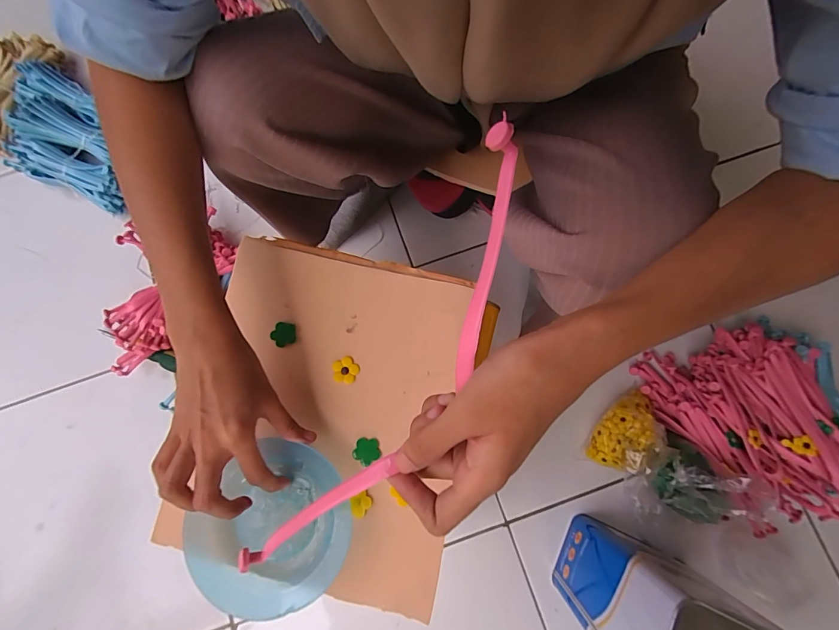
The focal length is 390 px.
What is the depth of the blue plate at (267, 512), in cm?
32.3
